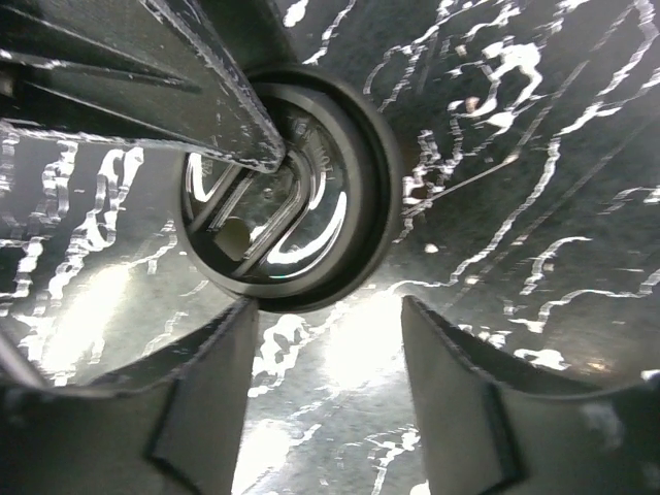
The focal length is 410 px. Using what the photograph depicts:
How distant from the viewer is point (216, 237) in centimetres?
14.3

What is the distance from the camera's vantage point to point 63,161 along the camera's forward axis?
11.50 inches

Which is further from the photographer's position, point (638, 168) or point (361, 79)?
point (361, 79)

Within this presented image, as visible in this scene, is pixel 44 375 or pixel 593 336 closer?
pixel 593 336

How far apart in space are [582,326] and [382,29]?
0.185 metres

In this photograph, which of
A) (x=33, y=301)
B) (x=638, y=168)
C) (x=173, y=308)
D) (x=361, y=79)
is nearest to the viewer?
(x=638, y=168)

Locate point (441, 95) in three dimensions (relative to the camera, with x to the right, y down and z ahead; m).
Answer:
(0.056, -0.081, 0.208)

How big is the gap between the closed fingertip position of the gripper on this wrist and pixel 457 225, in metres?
0.099

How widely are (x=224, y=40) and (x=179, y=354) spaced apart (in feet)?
0.349

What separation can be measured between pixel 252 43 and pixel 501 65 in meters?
0.127

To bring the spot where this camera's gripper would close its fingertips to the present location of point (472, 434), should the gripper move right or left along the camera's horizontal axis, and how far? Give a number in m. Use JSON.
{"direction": "right", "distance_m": 0.030}

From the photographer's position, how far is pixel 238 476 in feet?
0.926

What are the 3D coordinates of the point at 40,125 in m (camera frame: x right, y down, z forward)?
(-0.078, -0.034, 0.106)

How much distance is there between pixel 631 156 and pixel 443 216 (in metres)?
0.089

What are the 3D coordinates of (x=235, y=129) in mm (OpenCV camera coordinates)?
(-29, -36, 119)

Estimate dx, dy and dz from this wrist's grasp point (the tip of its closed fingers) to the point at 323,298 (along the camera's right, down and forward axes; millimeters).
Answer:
(-2, -3, -11)

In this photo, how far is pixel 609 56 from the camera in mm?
184

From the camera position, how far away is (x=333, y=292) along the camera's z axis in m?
0.138

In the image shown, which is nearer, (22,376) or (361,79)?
(361,79)

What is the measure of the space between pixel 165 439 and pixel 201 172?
0.096 meters

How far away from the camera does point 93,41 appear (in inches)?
3.80

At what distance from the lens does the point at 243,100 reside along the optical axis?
11.1 cm

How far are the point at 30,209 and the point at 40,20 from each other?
0.274 m

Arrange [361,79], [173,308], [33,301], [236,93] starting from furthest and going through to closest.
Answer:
1. [33,301]
2. [173,308]
3. [361,79]
4. [236,93]

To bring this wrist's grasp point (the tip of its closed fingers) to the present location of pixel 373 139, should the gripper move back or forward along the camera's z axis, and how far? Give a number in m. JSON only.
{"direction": "back", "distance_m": 0.018}

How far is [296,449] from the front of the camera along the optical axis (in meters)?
0.264

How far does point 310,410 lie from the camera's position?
257mm
